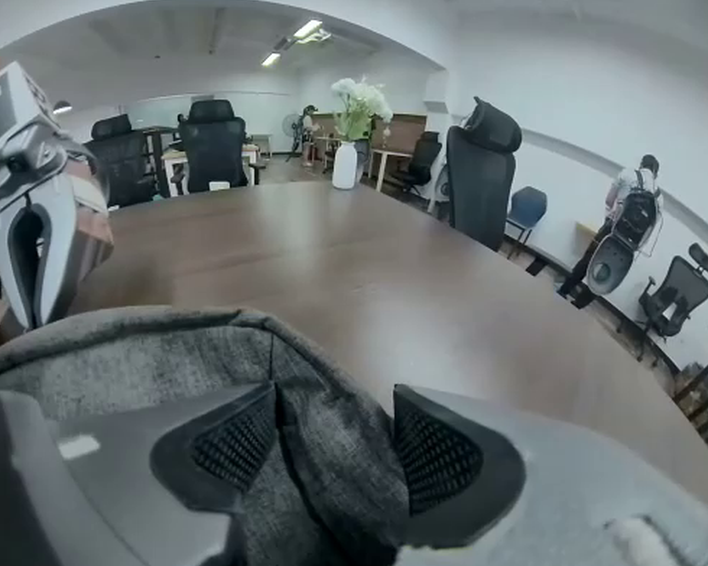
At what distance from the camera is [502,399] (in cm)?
15.4

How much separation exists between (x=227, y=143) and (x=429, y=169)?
2788 millimetres

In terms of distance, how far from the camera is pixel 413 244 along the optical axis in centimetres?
35.3

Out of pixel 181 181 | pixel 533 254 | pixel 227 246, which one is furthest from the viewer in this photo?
pixel 533 254

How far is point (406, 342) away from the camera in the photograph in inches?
7.49

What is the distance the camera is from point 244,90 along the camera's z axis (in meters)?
4.322

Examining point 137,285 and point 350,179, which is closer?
point 137,285

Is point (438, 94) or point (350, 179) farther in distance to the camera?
point (438, 94)

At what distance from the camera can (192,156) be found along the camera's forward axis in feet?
4.077

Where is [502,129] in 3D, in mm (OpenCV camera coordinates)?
(581, -583, 655)

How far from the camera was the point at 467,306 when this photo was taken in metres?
0.245

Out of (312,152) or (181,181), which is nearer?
(181,181)

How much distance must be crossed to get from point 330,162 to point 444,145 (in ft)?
9.546

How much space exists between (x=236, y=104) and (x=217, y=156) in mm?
5388

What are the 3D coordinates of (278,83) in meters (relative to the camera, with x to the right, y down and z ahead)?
(-2.017, -5.656, 4.595)

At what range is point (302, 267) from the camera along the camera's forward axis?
25.7cm

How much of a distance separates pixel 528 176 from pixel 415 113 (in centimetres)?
208.9

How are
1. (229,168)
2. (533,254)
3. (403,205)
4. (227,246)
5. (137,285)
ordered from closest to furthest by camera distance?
(137,285) → (227,246) → (403,205) → (229,168) → (533,254)

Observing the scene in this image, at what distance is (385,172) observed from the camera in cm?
380.0

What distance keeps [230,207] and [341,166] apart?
315 millimetres

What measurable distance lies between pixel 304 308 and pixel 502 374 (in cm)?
19.6

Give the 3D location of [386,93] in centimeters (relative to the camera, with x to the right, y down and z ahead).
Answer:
(67.5, -353.3, 330.2)

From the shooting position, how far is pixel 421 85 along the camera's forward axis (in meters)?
2.771
